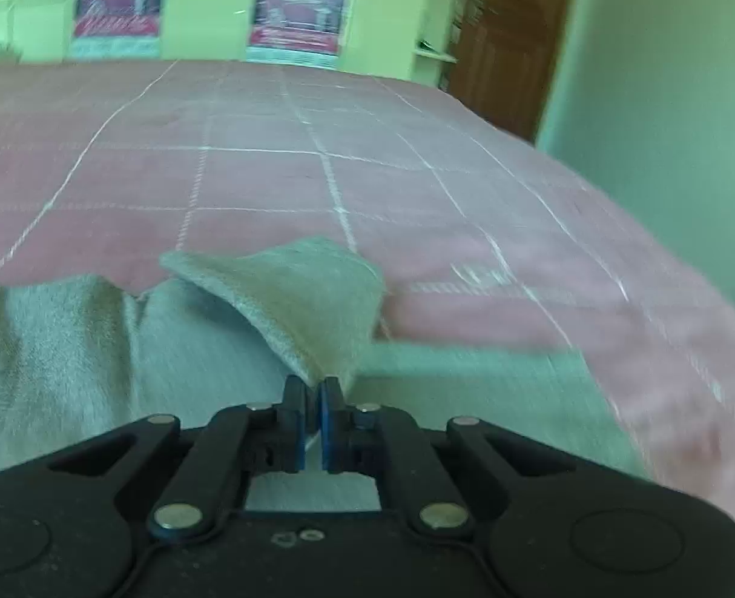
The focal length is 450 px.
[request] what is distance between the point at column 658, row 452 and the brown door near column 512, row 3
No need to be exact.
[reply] 2.81 m
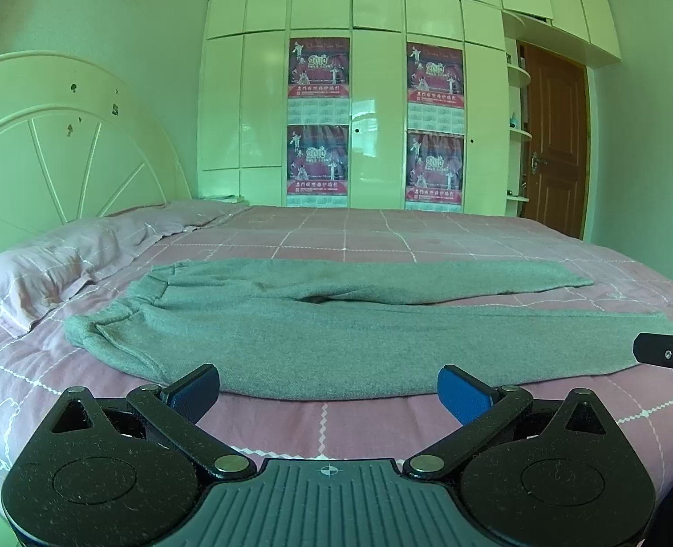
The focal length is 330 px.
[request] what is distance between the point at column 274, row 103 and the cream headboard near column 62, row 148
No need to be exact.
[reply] 1.45 m
